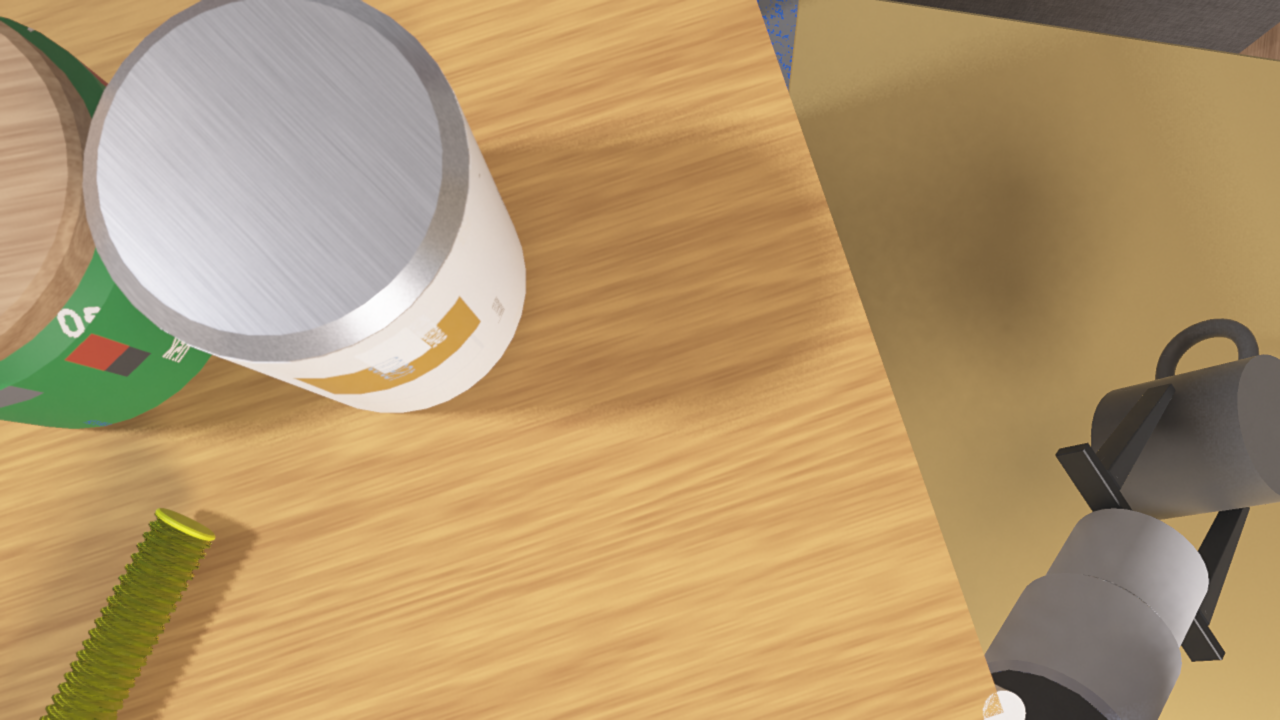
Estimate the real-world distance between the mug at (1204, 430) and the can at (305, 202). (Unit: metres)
about 0.536 m
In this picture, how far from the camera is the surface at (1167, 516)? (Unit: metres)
about 0.700 m
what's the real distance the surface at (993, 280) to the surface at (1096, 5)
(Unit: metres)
about 0.970 m
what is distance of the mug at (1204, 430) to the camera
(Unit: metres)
about 0.655 m
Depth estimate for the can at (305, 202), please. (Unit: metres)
about 0.231 m
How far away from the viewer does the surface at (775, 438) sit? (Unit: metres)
about 0.348 m
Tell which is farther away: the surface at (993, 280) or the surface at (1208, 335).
the surface at (993, 280)
